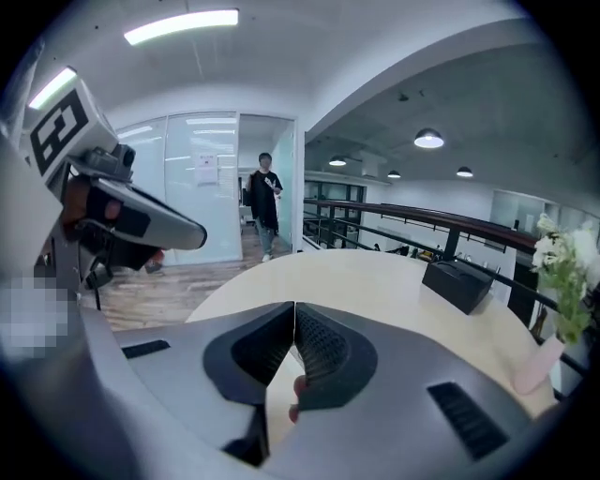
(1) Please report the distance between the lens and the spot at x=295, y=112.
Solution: The camera depth at the spot at x=295, y=112 is 6.1 feet.
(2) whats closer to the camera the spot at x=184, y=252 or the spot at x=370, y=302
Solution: The nearer to the camera, of the spot at x=184, y=252 and the spot at x=370, y=302, is the spot at x=370, y=302.
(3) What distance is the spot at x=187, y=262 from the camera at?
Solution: Measured from the camera, the spot at x=187, y=262 is 6.5 feet away.
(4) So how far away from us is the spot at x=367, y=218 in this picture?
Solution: Along the camera's viewing axis, the spot at x=367, y=218 is 21.5 feet out.
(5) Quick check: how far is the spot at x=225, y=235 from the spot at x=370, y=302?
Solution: The spot at x=225, y=235 and the spot at x=370, y=302 sit about 7.2 feet from each other.
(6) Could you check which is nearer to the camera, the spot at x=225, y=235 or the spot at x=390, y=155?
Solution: For the spot at x=225, y=235 versus the spot at x=390, y=155, closer to the camera is the spot at x=225, y=235.
